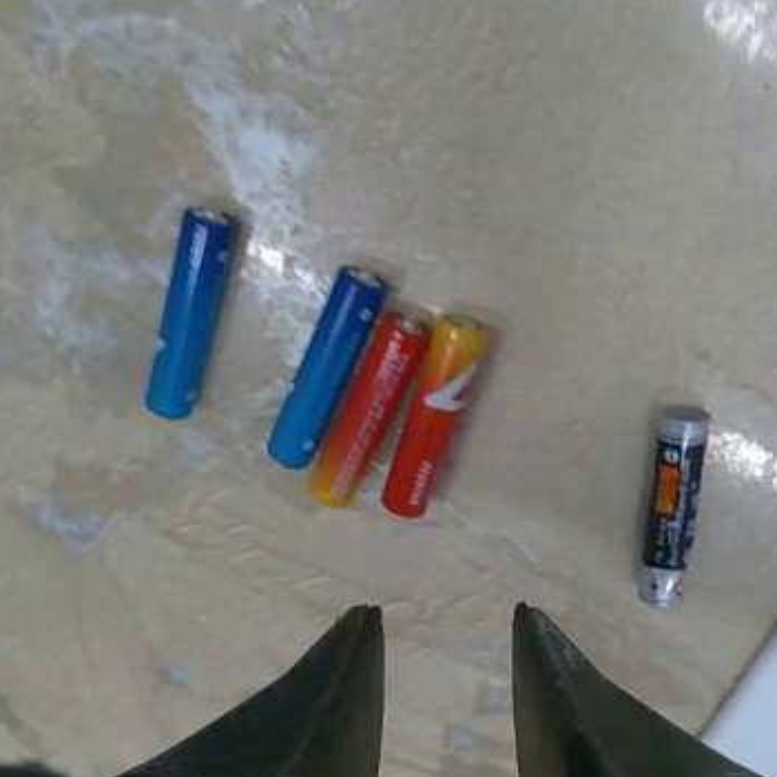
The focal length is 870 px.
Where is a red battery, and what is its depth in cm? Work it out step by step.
Location: (459, 339)
Endpoints: (394, 512), (467, 318)
Apparent span = sqrt((467 - 394)^2 + (512 - 318)^2) = 207 px
Actual span: about 4.3 cm
Distance from the camera = focal length * actual span / apparent span = 870 * 4.3 / 207 = 18.1 cm
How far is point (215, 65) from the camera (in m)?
0.158
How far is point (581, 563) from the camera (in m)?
0.194
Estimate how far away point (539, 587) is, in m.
0.198
